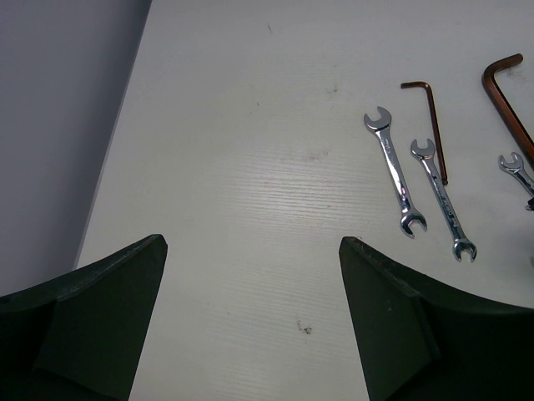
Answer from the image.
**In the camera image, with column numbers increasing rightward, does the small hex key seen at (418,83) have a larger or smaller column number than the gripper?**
larger

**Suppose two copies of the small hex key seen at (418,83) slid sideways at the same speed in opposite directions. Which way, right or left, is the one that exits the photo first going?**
right

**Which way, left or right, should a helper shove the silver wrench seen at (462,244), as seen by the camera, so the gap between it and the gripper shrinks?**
left

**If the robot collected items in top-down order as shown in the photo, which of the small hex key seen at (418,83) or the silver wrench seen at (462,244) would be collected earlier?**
the small hex key

